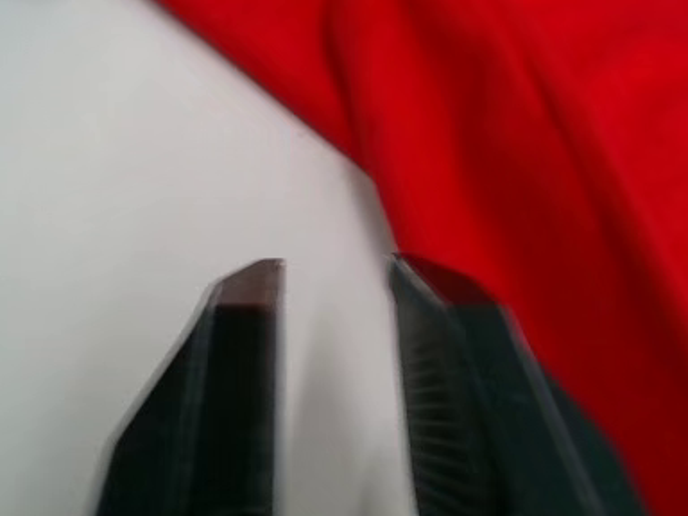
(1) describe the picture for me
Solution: A blurry close-up of two dark gripper fingers, open, over a white surface with folded red cloth along the right side.
(2) Depth reading at the point at column 586, row 144? Round it.
Solution: 15cm.
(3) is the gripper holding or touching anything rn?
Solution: Nothing is held between the fingers, though the right one is at or very near the red fabric.
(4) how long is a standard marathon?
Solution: A marathon is about 42.2 km long.
(5) in the picture how much farther away the point at column 103, row 29 is than the point at column 432, row 457
Round it.
Solution: 10cm.
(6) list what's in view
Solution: gripper fingers, red fabric, white surface
(7) Give me the depth of the point at column 579, row 251. Round it.
Solution: 14cm.
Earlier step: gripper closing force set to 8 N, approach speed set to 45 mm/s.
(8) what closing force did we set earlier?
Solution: The closing force was set to 8 N.
